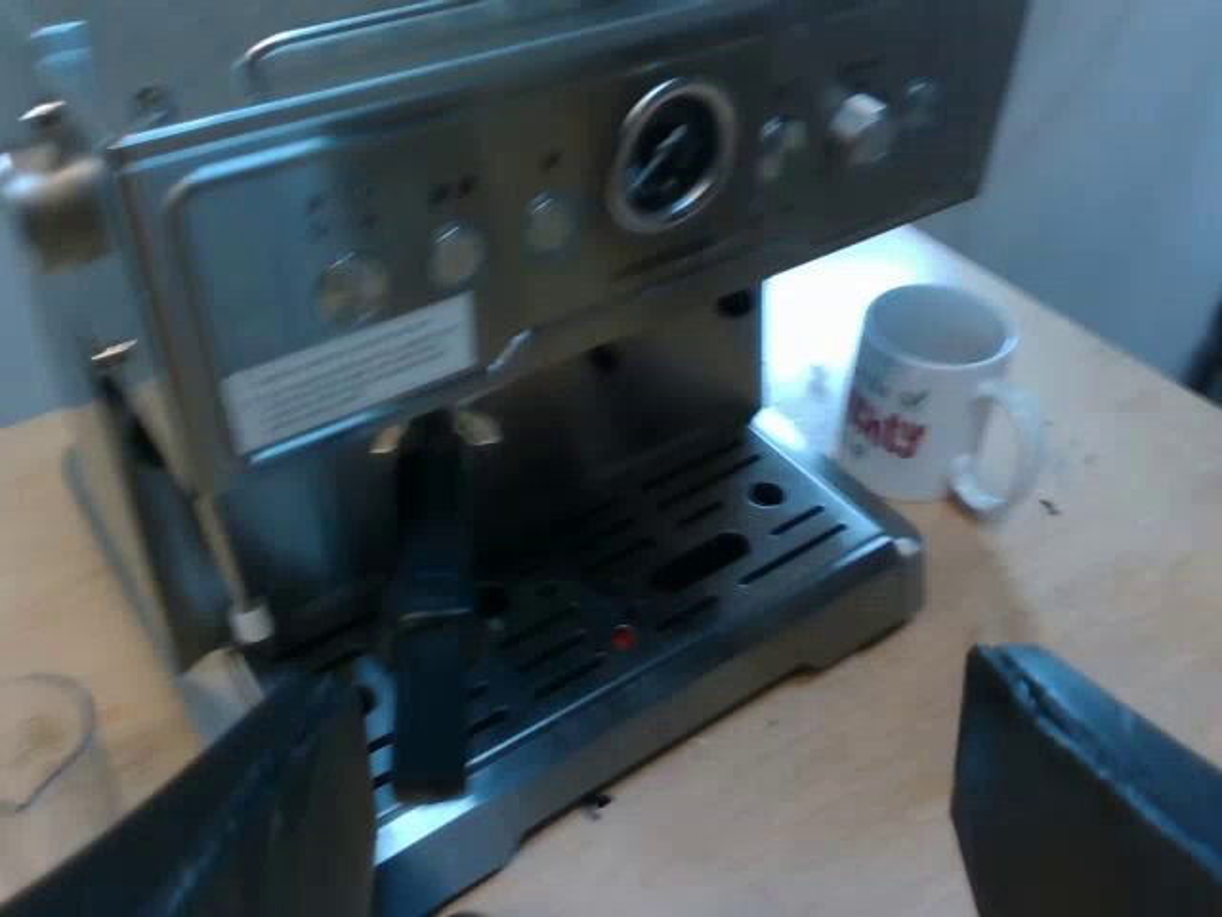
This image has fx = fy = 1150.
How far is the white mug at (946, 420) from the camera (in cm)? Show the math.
Real size ≈ 11.5 cm
Endpoints: (932, 500), (969, 295)
Apparent size = √((969 - 932)² + (500 - 295)²) = 208 px
Distance = focal length × real size / apparent size = 1150 × 11.5 / 208 = 63.6 cm
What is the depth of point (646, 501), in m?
0.56
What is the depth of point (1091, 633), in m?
0.58
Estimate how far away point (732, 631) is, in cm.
50.2
